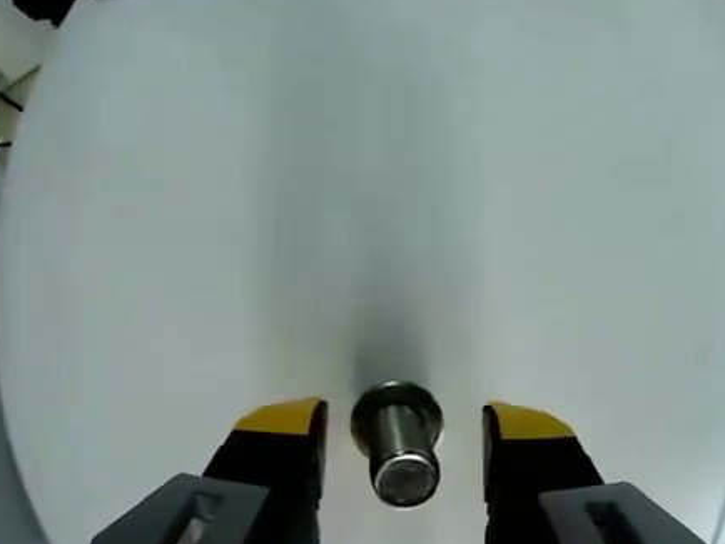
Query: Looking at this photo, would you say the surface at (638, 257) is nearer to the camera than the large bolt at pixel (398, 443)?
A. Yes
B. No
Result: B
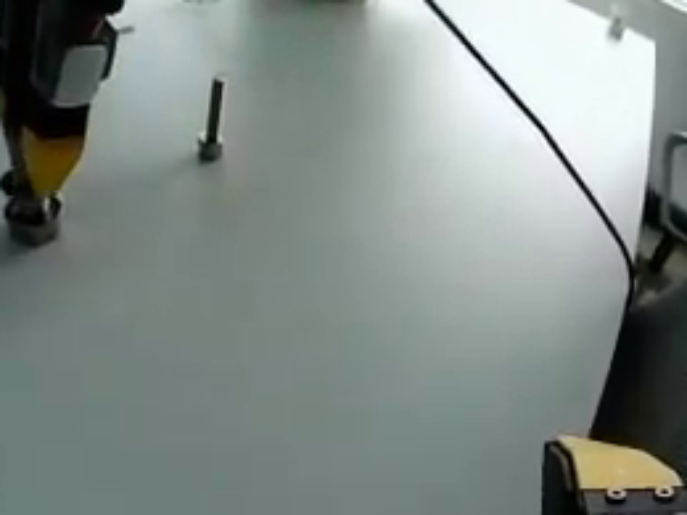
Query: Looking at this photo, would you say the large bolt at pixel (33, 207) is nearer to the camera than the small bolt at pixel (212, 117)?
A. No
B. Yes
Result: B
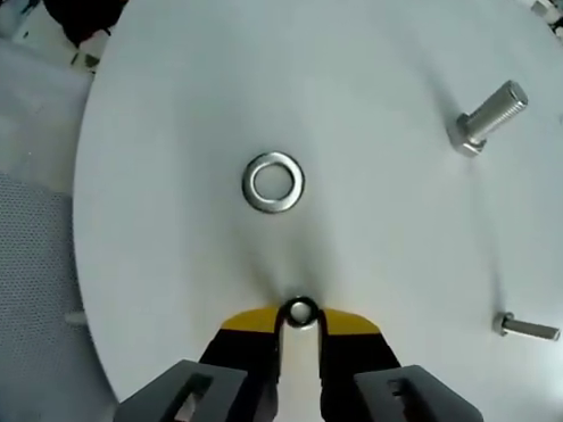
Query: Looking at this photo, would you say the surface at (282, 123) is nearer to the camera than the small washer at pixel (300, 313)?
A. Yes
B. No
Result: B
